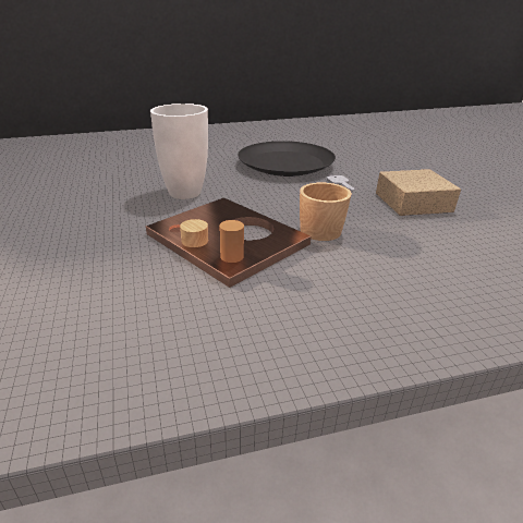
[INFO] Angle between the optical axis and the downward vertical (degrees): 58°
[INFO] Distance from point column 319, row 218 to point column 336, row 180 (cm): 16.9cm
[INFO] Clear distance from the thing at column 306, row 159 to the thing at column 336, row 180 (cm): 1.3cm
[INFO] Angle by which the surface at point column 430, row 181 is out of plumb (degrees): 90°
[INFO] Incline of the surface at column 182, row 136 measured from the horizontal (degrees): 89°
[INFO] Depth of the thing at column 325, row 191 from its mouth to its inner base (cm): 4.1cm
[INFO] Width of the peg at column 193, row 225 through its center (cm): 2.6cm
